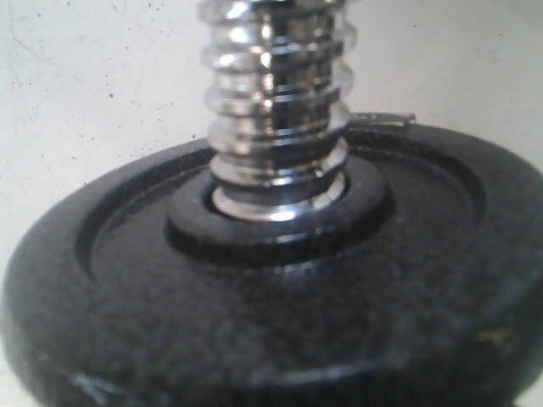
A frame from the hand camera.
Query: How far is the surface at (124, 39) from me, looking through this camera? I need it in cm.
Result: 12.7 centimetres
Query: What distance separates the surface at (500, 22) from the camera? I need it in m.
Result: 0.142 metres
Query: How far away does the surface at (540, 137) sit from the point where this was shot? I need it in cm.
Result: 15.5 centimetres
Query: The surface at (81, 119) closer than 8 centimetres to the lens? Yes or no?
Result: No
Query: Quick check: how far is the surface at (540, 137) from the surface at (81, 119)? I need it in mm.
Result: 160 millimetres
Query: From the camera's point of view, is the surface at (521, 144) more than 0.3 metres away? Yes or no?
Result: No
